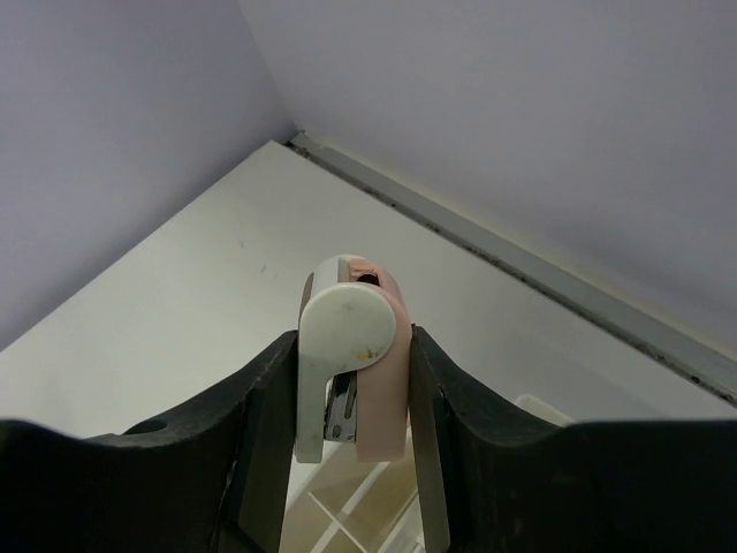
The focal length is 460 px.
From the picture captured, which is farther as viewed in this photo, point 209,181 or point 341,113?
point 209,181

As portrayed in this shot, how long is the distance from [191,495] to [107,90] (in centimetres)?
54.5

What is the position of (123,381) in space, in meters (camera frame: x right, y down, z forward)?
(-0.236, 0.097, 0.432)

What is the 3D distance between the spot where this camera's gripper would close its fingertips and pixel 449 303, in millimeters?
251

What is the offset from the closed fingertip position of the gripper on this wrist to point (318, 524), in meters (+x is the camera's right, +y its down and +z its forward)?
(-0.018, 0.088, 0.048)

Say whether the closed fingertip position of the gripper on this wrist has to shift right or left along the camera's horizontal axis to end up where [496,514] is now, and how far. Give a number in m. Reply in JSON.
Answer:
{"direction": "right", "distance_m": 0.020}

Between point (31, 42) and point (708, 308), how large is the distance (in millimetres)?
610

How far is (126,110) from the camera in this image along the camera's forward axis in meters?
0.499

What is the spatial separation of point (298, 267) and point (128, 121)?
26.4 cm

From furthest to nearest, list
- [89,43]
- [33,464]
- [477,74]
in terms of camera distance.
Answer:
[89,43]
[477,74]
[33,464]

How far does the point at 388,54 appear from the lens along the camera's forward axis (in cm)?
37.6

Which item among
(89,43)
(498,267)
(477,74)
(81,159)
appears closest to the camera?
(477,74)

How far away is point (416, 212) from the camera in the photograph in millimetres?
472

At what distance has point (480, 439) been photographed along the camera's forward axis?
6.1 centimetres

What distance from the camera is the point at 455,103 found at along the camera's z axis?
0.356m

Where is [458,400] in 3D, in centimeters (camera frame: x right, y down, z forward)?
(1.7, 2.3, 8.6)

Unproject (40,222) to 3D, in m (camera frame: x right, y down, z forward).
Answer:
(-0.367, -0.063, 0.500)

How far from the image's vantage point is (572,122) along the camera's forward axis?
0.931ft

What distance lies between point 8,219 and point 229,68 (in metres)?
0.296

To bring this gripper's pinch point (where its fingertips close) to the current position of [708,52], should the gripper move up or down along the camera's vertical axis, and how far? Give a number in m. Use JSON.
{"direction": "up", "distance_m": 0.121}

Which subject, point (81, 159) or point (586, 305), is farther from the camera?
point (81, 159)

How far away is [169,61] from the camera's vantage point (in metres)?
0.504

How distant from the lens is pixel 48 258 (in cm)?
52.3

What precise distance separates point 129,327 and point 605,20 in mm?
480

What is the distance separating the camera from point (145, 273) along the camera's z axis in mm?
517

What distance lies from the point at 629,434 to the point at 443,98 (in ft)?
1.203

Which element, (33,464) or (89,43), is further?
(89,43)
